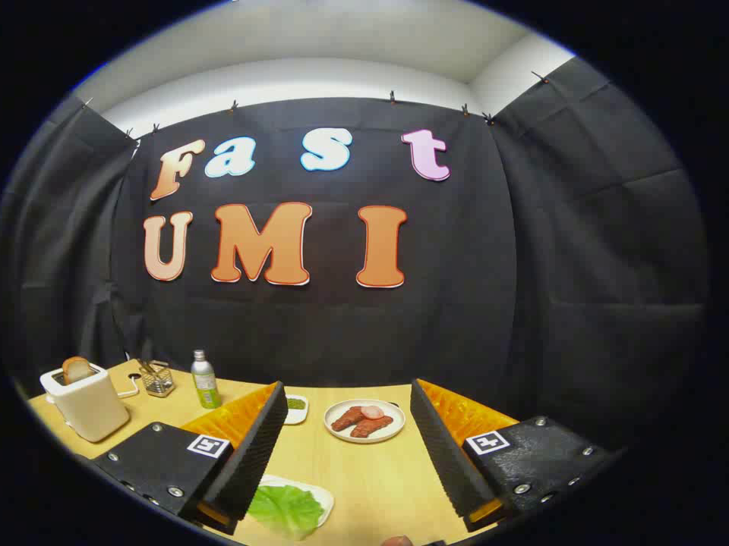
1. How far away from the viewer does the surface at (451, 367) sit? Answer in cm. Roughly is fine.
About 79 centimeters.
2. Is the separation between the surface at (405, 214) and the camera under 200 centimeters? Return a boolean.
True
3. What's the z-distance of the surface at (470, 387) from the camera? Answer in cm. Roughly is fine.
About 78 centimeters.
4. is the surface at (490, 304) closer than 100 centimeters to the camera
Return a boolean.
True
5. I need to know if the surface at (456, 116) is closer than 200 centimeters to the camera. Return a boolean.
True
